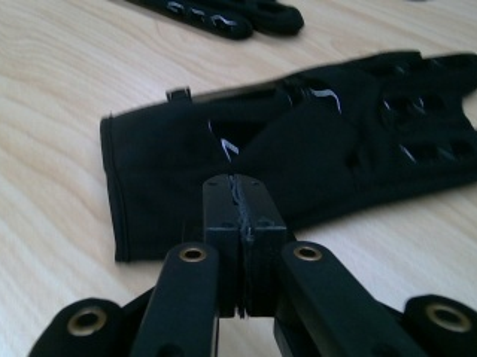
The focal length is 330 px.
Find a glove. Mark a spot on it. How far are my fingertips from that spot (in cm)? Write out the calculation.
Where the fingertips would meet: at (229, 197), depth ≈ 11.2 cm
Glove: at (349, 133), depth ≈ 15.9 cm
Forward = object depth - fingertip depth = 15.9 - 11.2 = 4.7 cm
Right of the fingertips ≈ 6.3 cm
Down from the fingertips ≈ -2.9 cm
Total distance = √(forward² + right² + down²) = √(4.7² + 6.3² + (-2.9)²) = 8.4 cm
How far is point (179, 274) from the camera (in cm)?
5.9
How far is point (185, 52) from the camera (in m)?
0.217
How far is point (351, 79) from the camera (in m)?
0.173
